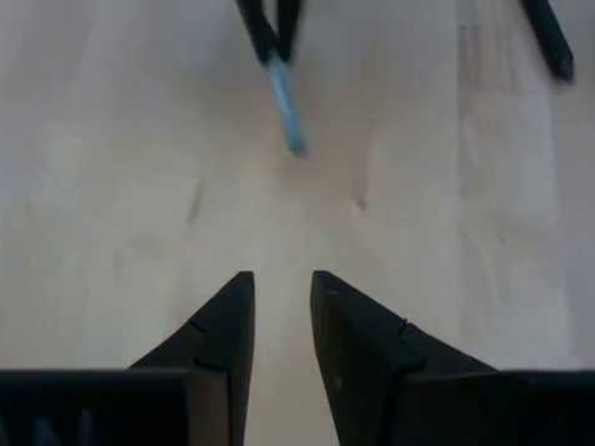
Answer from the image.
gripper lateral delta to the black pen at (553,43): right: 16.1 cm
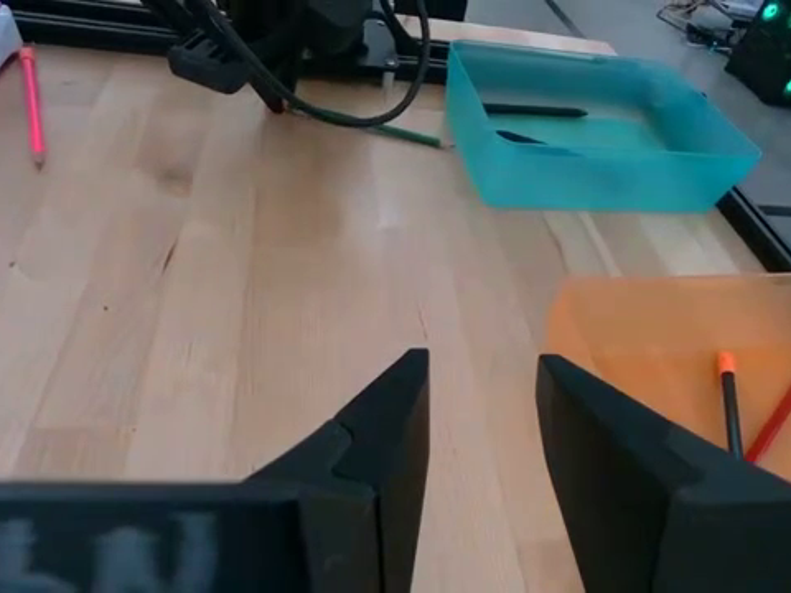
gripper lateral delta to the blue bin at (655,155): right: 17.4 cm
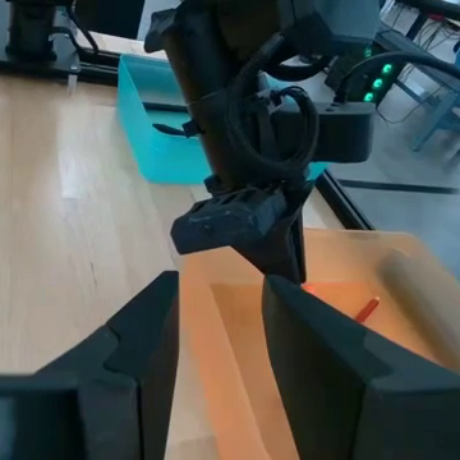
gripper lateral delta to the blue bin at (169,155): left: 2.4 cm
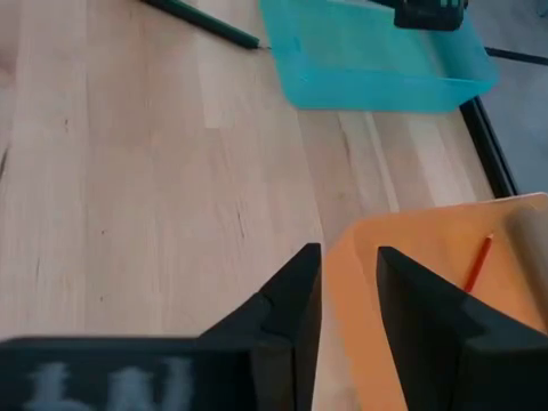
gripper lateral delta to the red pencil at (476,266): right: 16.5 cm
